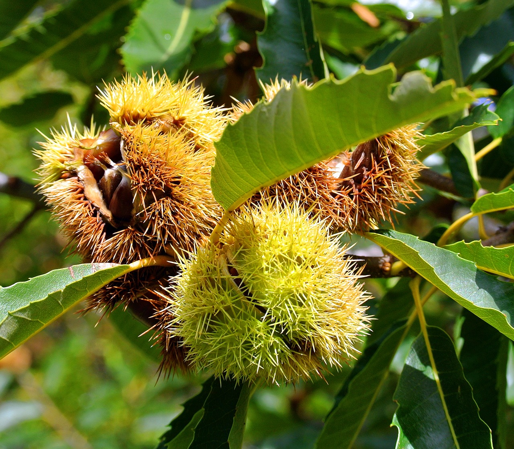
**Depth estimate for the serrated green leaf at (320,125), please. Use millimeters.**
Maybe 225 mm.

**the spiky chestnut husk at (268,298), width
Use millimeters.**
About 65 mm, judging by the image.

